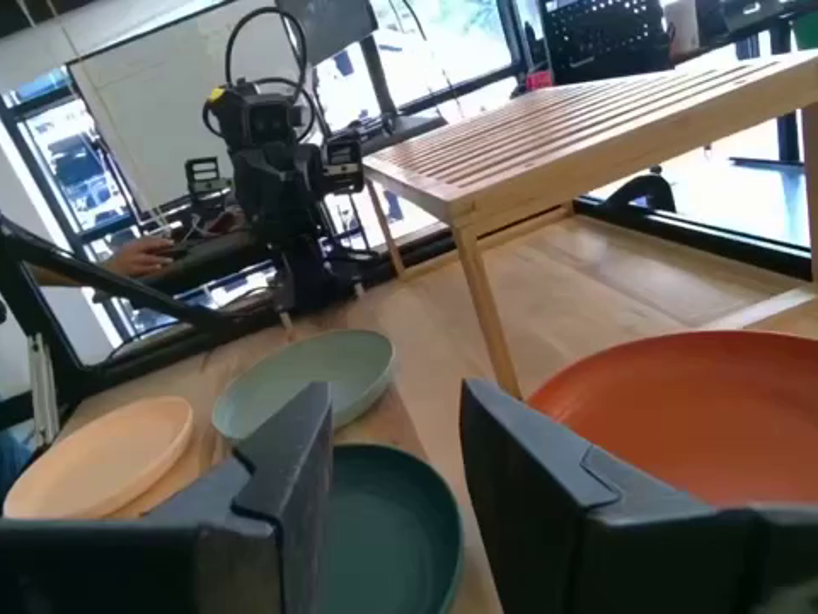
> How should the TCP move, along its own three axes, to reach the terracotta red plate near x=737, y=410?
right by 8.4 in, then down by 4.3 in, then forward by 7.0 in
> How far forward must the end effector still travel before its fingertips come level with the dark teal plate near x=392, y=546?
5.9 in
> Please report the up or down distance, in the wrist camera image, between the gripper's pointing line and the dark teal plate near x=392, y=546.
down by 7.2 in
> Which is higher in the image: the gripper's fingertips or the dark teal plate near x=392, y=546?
the gripper's fingertips
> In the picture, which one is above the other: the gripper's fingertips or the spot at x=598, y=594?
the gripper's fingertips
